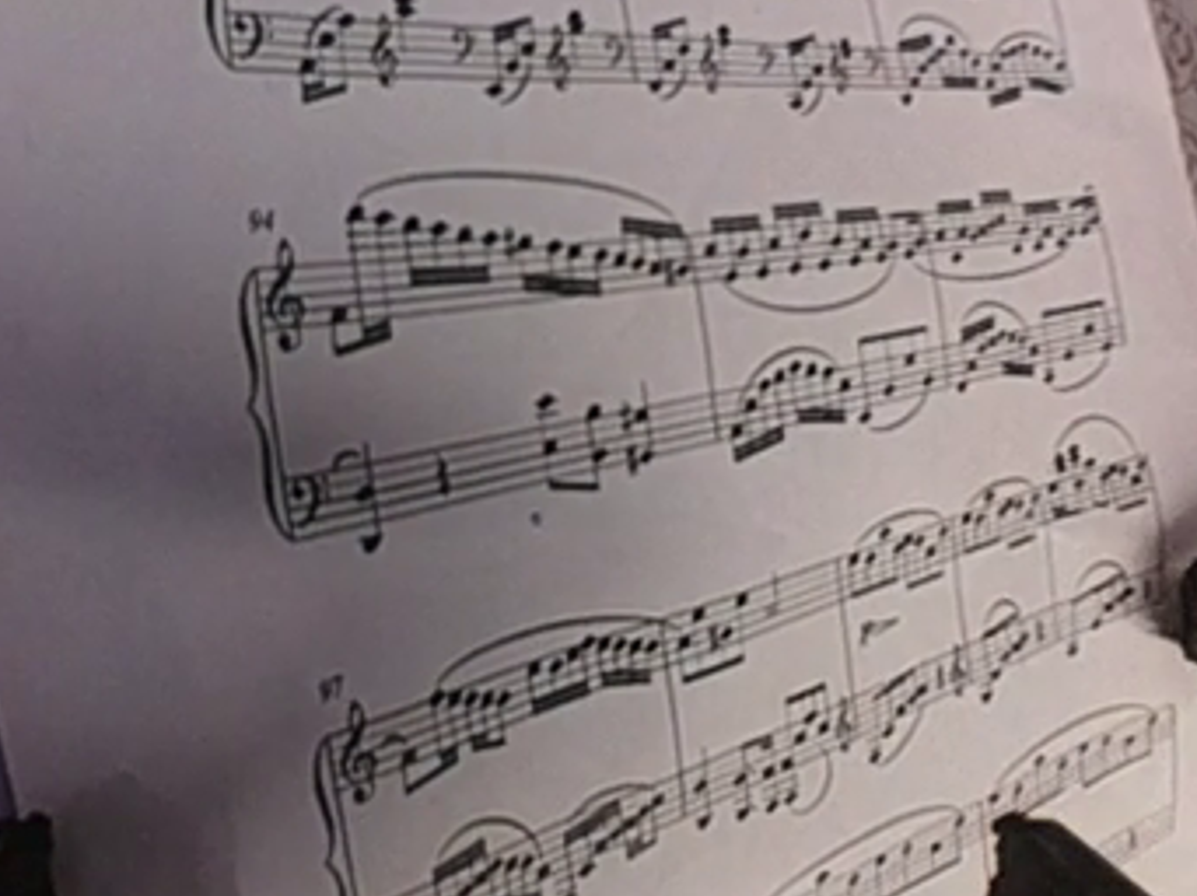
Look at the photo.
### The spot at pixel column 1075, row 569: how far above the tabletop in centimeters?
about 0 centimeters

